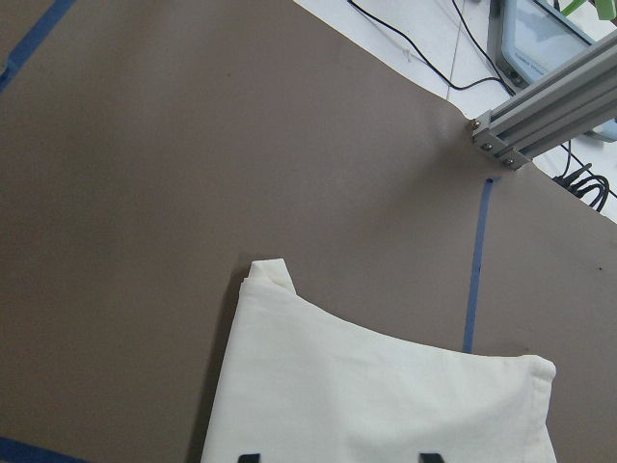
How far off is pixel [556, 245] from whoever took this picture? 19.4 inches
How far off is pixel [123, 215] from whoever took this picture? 11.3 inches
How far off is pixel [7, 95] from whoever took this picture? 10.9 inches
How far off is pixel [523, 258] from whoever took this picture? 18.1 inches
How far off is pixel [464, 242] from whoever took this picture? 16.8 inches
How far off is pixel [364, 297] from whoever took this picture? 14.0 inches
